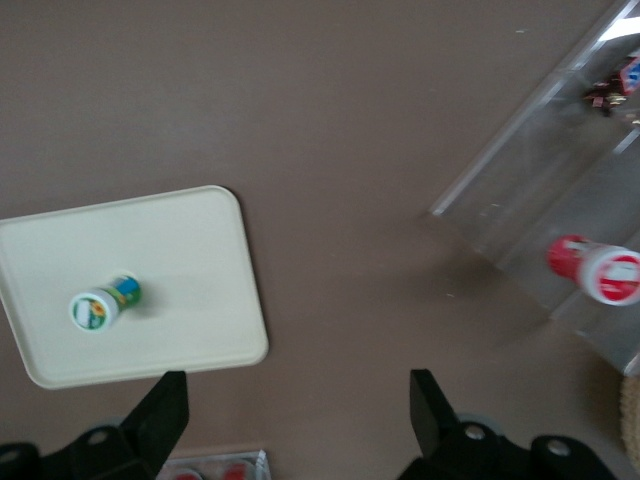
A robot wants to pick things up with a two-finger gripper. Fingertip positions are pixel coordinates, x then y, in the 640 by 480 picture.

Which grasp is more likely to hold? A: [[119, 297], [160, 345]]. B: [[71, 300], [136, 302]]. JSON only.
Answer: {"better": "B", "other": "finger_hits_object"}

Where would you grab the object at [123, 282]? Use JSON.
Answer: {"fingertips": [[87, 280], [121, 328]]}

